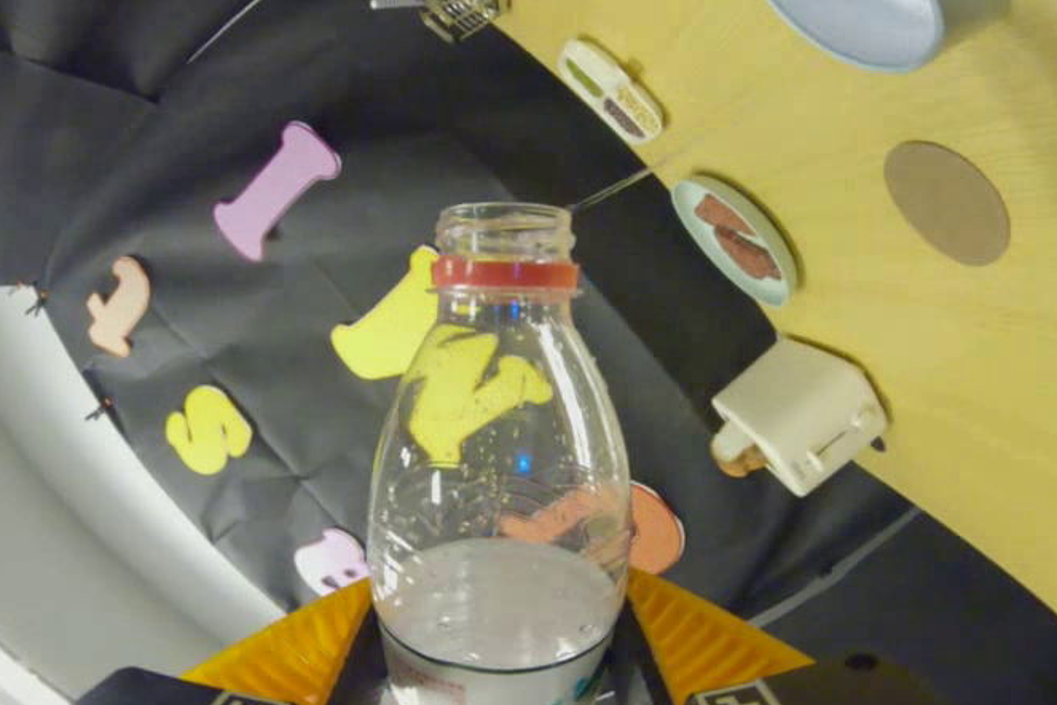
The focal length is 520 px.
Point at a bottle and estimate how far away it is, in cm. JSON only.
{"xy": [499, 490], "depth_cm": 8.9}
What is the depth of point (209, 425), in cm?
110.5
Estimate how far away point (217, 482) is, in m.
1.15
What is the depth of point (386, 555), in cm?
9.6
